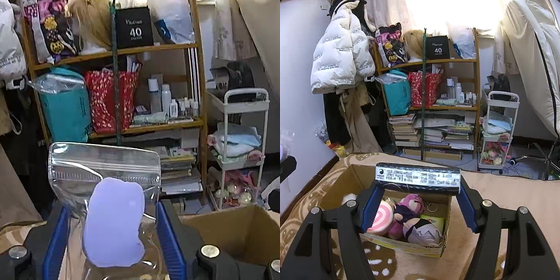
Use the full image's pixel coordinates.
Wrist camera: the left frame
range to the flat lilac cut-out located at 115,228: 112 millimeters.
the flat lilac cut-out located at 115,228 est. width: 27 millimeters.
